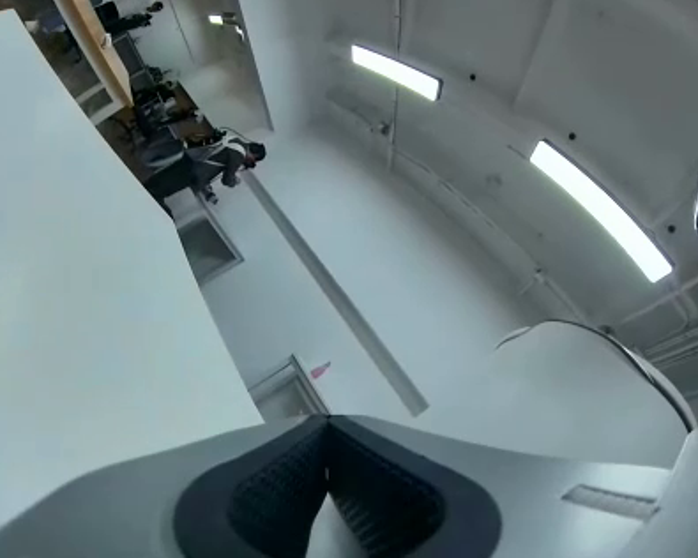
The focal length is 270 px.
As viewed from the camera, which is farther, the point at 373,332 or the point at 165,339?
the point at 373,332

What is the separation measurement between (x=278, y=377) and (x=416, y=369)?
1.202 m

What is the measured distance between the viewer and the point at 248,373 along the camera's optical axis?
2.263 meters

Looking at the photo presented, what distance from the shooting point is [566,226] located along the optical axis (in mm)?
1937

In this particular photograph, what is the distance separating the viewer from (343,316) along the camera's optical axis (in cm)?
248.1

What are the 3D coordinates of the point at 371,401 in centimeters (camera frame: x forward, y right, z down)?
(214.2, 20.8, 104.4)

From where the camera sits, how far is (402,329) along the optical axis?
2.365 meters

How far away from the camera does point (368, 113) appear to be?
318.0 cm

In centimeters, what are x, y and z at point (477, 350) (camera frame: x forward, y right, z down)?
(223.6, 115.7, 63.0)

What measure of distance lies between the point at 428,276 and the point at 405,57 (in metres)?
2.335

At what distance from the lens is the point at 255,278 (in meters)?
2.719

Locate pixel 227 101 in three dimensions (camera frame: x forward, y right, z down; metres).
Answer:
(4.312, -2.299, -3.500)

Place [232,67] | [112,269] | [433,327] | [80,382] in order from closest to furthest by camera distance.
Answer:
[80,382] → [112,269] → [433,327] → [232,67]

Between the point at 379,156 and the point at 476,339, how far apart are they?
251.7 cm

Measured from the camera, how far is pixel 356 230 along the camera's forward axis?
2.854m

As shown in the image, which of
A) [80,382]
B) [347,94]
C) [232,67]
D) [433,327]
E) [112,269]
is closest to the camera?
[80,382]

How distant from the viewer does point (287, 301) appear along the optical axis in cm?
258.8

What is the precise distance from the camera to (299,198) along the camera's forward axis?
10.187 feet

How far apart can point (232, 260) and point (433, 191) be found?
2402 mm

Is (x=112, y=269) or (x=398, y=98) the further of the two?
(x=398, y=98)

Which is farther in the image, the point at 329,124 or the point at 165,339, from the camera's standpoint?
the point at 329,124

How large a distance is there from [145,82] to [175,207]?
4476 millimetres

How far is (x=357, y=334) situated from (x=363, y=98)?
3058 mm
